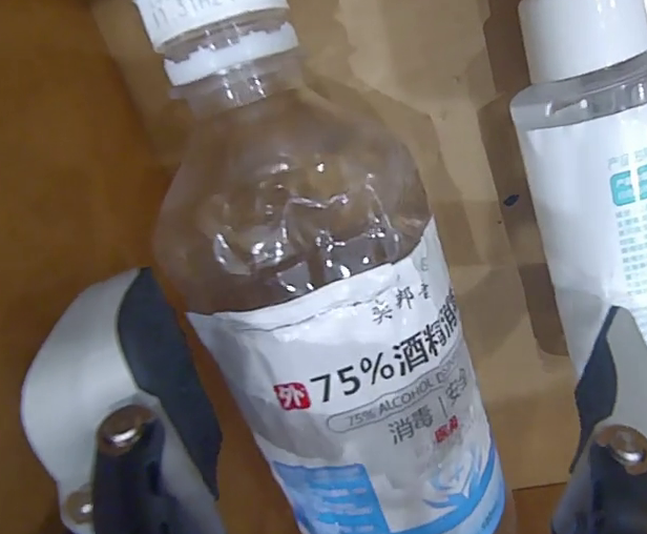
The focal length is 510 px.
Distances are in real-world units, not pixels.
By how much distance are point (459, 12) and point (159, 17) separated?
79 mm

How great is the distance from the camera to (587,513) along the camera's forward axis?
0.075 metres

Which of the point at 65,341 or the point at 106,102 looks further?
the point at 106,102

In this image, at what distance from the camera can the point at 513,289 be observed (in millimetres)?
167

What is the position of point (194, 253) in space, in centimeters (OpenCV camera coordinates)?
(-2.7, -0.3, 11.2)

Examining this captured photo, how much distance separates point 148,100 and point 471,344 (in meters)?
0.137

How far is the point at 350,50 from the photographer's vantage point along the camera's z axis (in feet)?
0.489

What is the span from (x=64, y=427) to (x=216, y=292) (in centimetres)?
3.9

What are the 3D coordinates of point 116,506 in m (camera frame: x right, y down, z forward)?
(-0.030, 0.035, 0.073)

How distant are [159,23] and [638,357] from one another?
0.125 metres

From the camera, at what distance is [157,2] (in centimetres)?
10.9

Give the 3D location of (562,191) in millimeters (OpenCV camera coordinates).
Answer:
(62, -20, 125)

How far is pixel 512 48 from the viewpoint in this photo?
14.0cm

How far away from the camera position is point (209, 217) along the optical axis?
108mm

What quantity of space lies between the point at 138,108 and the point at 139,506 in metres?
0.134

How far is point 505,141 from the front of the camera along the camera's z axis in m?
0.150

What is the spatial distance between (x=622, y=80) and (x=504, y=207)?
56 mm

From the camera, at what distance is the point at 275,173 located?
0.346ft

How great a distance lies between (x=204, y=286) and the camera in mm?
113

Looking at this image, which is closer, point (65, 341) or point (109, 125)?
point (65, 341)
